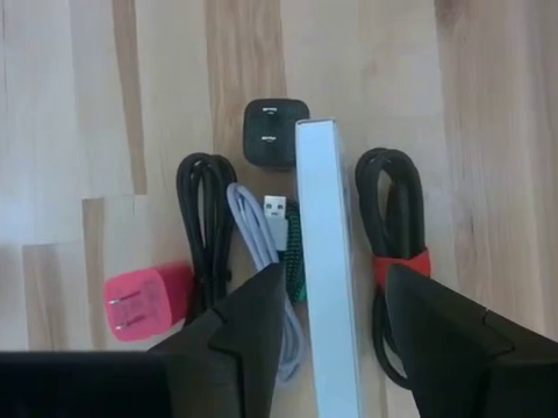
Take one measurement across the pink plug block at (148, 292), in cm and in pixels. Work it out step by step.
True size ≈ 3.3 cm
Edge pixels: (144, 270), (158, 333)
Size in the image = sqrt((158 - 144)^2 + (333 - 270)^2) = 65 px
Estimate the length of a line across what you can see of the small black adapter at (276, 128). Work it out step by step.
True size ≈ 3.4 cm
Edge pixels: (276, 99), (276, 168)
Size in the image = 168 - 99 = 69 px
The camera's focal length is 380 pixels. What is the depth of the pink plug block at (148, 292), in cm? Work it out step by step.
Distance from the camera = focal length * true size / size in the image = 380 * 3.3 / 65 = 19.3 cm
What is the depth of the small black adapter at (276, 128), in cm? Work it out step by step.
Distance from the camera = focal length * true size / size in the image = 380 * 3.4 / 69 = 18.7 cm
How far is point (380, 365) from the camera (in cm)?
20.8
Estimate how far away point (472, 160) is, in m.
0.210
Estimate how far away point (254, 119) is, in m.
0.184
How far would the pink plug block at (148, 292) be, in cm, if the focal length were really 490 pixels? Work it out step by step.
Distance from the camera = focal length * true size / size in the image = 490 * 3.3 / 65 = 24.9 cm
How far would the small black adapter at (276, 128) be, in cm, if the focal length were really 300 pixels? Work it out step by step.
Distance from the camera = focal length * true size / size in the image = 300 * 3.4 / 69 = 14.8 cm
